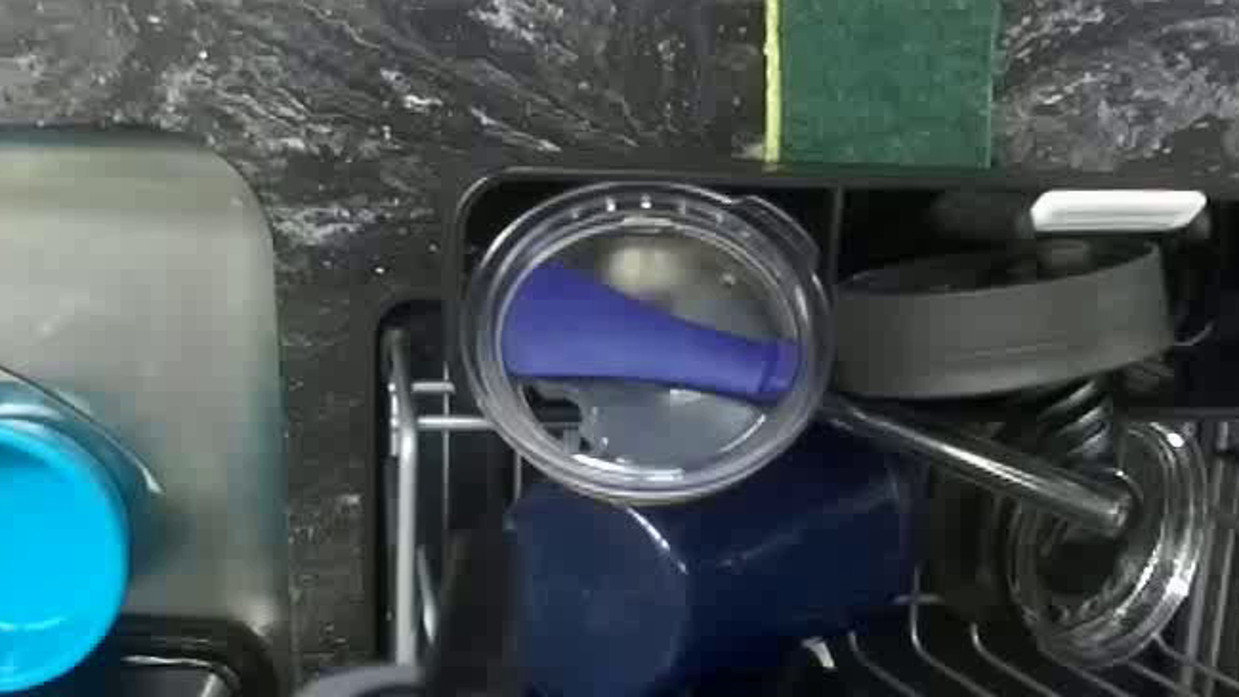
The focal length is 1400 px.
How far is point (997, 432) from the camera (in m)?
0.346
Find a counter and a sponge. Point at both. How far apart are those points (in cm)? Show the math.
Counter: pixel (6, 4), depth ~ 45.2 cm
Sponge: pixel (884, 79), depth ~ 49.3 cm
Gap in the image plane ~ 29.0 cm
Depth gap = 49.3 - 45.2 = 4.1 cm
Distance = sqrt(gap in the image plane**2 + depth gap**2) = sqrt(29.0**2 + 4.1**2) = 29.3 cm
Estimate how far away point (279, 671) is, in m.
0.658
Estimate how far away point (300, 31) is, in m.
0.470
